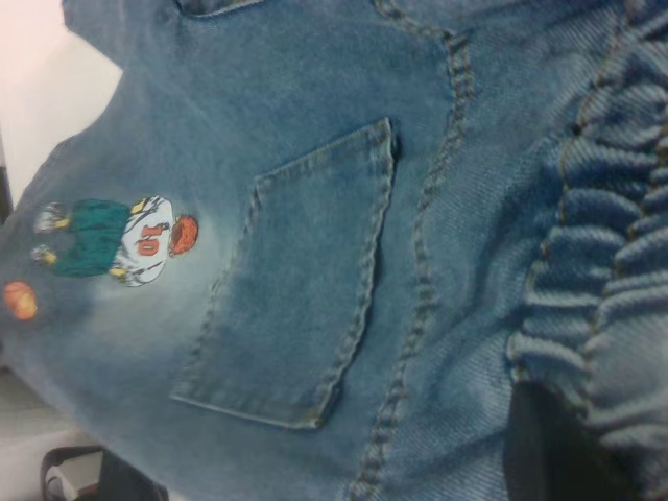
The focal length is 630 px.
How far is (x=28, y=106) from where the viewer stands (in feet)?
2.188

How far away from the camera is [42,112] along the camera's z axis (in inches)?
24.71
